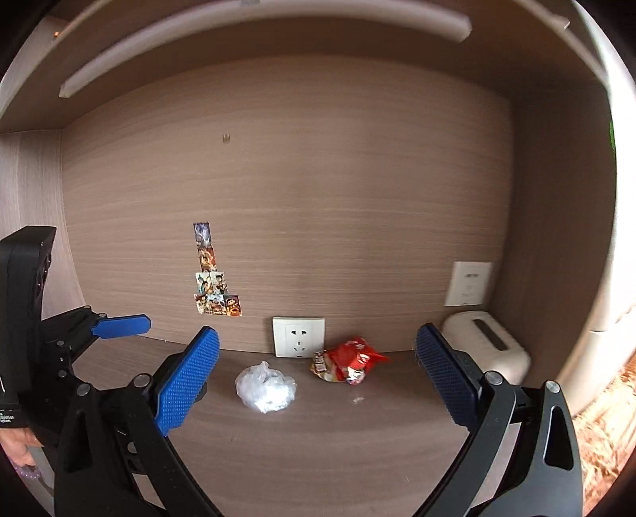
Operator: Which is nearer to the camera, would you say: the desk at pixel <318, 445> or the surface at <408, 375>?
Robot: the desk at pixel <318, 445>
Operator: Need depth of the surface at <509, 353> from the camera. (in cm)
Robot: 26.6 cm
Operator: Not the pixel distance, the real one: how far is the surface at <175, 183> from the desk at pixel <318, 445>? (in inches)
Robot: 16.8 in
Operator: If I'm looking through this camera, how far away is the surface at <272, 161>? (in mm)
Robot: 315 mm
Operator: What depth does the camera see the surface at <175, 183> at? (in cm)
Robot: 31.9 cm
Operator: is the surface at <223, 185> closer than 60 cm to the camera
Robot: yes
